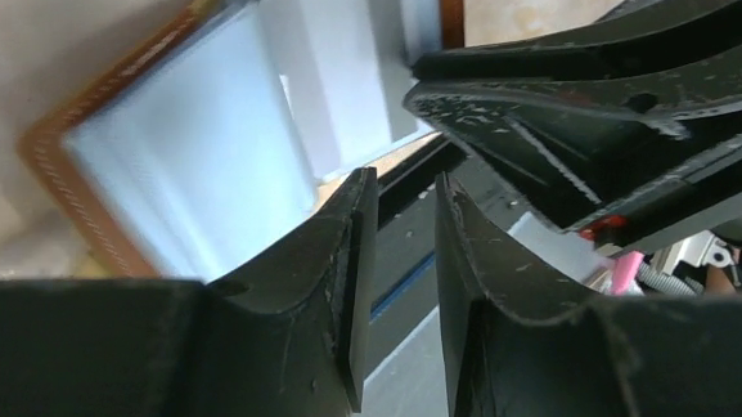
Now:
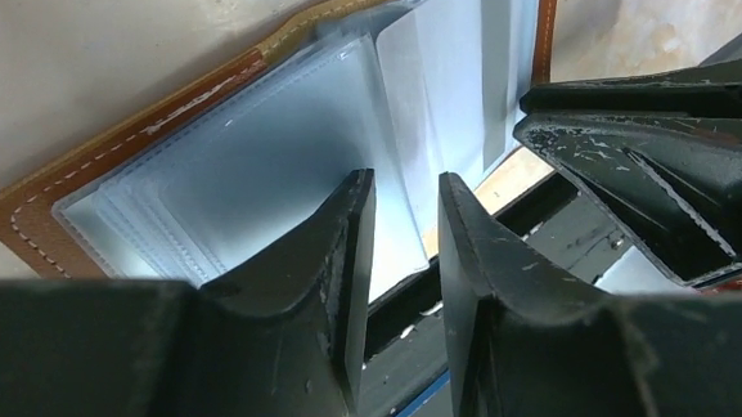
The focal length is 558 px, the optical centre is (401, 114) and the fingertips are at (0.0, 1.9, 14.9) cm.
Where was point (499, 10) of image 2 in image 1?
out of view
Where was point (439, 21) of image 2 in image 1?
[323, 0]
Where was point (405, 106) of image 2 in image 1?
[298, 69]
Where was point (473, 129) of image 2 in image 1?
[375, 100]
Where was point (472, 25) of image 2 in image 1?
[359, 7]
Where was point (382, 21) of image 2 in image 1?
out of view
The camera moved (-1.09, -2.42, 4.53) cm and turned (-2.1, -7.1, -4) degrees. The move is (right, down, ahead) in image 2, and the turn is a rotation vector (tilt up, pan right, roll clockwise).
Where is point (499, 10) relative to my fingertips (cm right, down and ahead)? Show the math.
Same point in image 1: out of view, so can't triangulate
Estimated depth ≈ 16.1 cm
Right of the camera = (x - centre x) · depth / focal length = (499 - 401) · 16.1 / 558 = 2.8 cm
Down from the camera = (y - centre y) · depth / focal length = (10 - 114) · 16.1 / 558 = -3.0 cm
From the fingertips = (right, down, depth) - fingertips = (2.8, -3.0, 16.1) - (0.0, 1.9, 14.9) = (2.8, -4.9, 1.2) cm
Between the fingers? no
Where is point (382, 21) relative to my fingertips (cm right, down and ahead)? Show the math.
Same point in image 1: out of view, so can't triangulate
Estimated depth ≈ 13.1 cm
Right of the camera = (x - centre x) · depth / focal length = (382 - 401) · 13.1 / 558 = -0.4 cm
Down from the camera = (y - centre y) · depth / focal length = (21 - 114) · 13.1 / 558 = -2.2 cm
From the fingertips = (right, down, depth) - fingertips = (-0.4, -2.2, 13.1) - (0.0, 1.9, 14.9) = (-0.4, -4.1, -1.8) cm
Between the fingers? no
